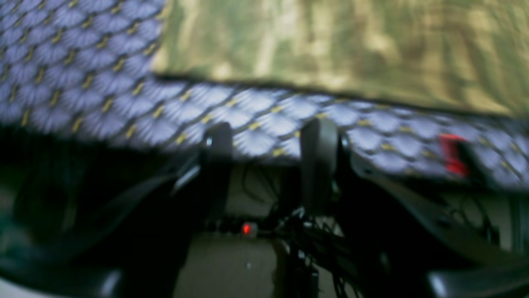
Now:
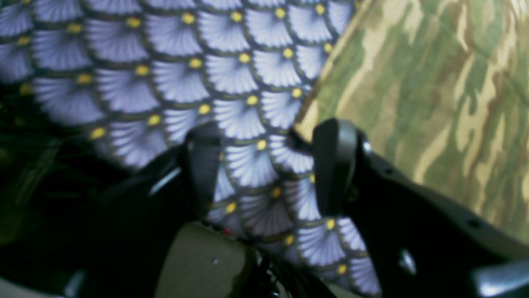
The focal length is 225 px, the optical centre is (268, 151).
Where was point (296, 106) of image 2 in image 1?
[153, 60]
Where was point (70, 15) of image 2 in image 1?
out of view
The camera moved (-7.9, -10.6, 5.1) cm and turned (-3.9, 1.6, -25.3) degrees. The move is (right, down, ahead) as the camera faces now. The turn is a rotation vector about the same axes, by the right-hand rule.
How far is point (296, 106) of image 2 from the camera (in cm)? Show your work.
Match in image 1: (153, 60)
Lens distortion: small
Corrected for the turn = (153, 60) rotated by (3.9, -1.6, 25.3) degrees = (197, -4)
Parallax in y = -4 − 106 = -110 px
Pixels from centre = -4 − 151 = -155 px
Depth = (focal length × move down − pixels from centre × move ahead) / parallax = (225 × (-10.6) − (-155) × 5.1) / (-110) = (-2385 − (-790.5)) / (-110) = -1594.5 / (-110) = 14.5 cm
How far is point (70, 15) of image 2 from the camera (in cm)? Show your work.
Match in image 1: out of view, so can't triangulate
Depth by eye ≈ 11.9 cm
